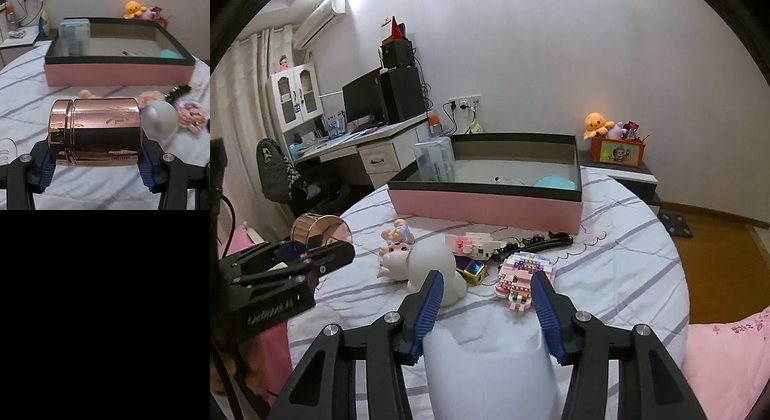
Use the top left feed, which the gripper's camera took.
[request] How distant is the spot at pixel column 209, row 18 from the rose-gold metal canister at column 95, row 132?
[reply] 197.9 centimetres
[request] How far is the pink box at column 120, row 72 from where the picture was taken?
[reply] 25.8 centimetres
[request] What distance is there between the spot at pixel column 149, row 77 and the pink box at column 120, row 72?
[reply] 5.6 centimetres
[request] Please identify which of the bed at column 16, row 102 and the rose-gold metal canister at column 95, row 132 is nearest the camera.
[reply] the rose-gold metal canister
